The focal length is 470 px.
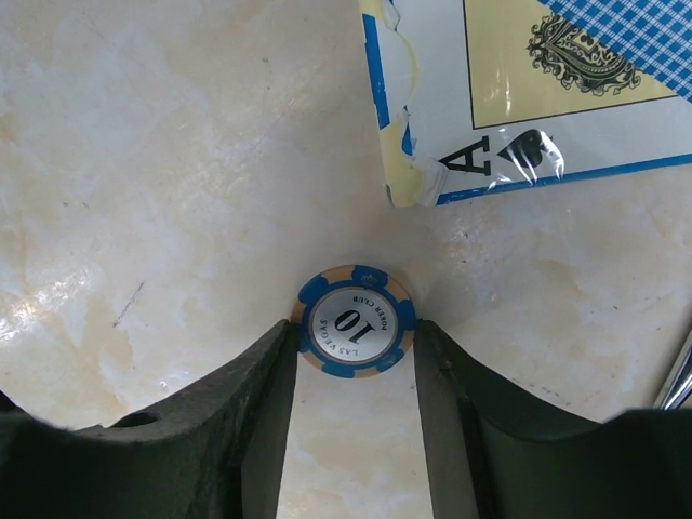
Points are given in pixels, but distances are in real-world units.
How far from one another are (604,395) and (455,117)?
0.386 ft

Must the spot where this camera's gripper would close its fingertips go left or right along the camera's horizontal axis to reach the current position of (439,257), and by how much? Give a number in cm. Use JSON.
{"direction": "right", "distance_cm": 2.5}

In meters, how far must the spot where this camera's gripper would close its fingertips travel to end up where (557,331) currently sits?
0.066

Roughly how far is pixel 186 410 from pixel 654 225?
0.137m

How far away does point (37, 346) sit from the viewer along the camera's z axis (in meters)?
0.156

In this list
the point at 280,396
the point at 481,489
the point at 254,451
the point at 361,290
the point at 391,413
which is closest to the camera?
the point at 481,489

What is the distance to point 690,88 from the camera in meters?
0.101

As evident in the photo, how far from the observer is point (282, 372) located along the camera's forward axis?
0.113m

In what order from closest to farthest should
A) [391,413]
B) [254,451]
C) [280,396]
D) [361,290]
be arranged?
[254,451] < [280,396] < [361,290] < [391,413]

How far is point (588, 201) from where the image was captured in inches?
5.26

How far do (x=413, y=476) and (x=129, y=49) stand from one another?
0.549ft

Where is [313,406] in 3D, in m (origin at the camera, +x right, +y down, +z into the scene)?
(-0.011, 0.051, 0.164)

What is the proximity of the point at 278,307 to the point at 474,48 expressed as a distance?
0.303 feet

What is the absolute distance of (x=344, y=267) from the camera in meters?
0.143

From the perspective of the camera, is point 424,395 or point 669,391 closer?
point 424,395

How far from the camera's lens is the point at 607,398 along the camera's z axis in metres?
0.160

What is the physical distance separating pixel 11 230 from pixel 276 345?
0.089 m

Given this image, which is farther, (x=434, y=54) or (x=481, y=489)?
(x=434, y=54)

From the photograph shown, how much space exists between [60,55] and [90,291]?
67 mm

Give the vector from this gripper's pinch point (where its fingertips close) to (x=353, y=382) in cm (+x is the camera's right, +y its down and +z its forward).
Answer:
(-0.1, 2.0, 1.1)

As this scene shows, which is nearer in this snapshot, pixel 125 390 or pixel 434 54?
pixel 434 54

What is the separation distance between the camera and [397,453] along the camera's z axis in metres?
0.171

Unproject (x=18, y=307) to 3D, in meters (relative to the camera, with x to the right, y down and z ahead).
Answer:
(-0.103, 0.015, 0.151)

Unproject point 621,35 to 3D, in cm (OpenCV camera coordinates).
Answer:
(6.0, -4.9, 9.8)

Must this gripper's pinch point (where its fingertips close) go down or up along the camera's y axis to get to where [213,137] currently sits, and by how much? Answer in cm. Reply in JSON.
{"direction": "up", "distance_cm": 5.5}

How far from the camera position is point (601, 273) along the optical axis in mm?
142

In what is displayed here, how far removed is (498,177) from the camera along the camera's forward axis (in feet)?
0.360
